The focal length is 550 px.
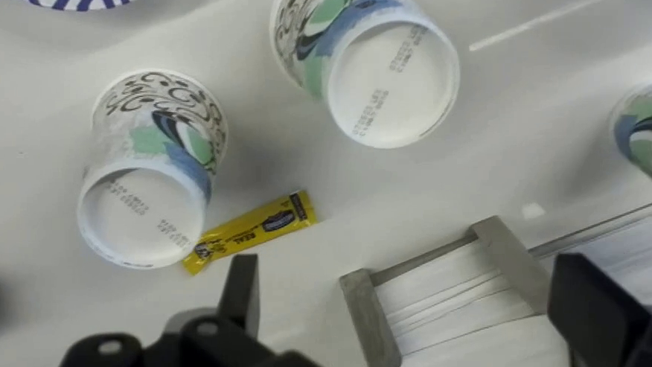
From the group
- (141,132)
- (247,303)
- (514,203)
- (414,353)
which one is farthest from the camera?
(514,203)

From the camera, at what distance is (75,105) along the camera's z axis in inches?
13.58

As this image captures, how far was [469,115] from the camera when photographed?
40.1 cm

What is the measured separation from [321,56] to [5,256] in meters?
0.287

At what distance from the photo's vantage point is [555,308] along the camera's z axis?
158mm

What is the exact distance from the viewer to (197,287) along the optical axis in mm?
429

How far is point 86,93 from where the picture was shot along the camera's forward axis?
1.125ft

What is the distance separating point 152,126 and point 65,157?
0.112m

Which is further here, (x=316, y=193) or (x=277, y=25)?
(x=316, y=193)

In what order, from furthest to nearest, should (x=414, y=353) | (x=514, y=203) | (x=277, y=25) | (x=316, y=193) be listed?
(x=514, y=203), (x=316, y=193), (x=414, y=353), (x=277, y=25)

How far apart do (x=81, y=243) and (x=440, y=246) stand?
28.0 cm

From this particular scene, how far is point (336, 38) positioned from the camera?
0.241m

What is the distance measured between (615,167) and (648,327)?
1.208ft

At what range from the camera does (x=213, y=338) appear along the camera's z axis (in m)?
0.110

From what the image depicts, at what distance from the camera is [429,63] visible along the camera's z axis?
244 mm

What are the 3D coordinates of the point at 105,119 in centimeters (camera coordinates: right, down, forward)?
(-12.5, -3.6, 30.7)

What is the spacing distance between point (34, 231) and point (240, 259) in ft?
0.973

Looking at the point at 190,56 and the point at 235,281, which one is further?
the point at 190,56

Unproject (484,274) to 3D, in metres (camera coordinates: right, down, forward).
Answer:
(0.119, 0.069, 0.415)

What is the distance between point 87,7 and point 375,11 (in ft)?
0.511

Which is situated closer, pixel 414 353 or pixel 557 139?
pixel 414 353

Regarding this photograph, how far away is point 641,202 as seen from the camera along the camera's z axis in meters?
0.468

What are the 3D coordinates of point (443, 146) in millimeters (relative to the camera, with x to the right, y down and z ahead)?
(86, -27, 409)
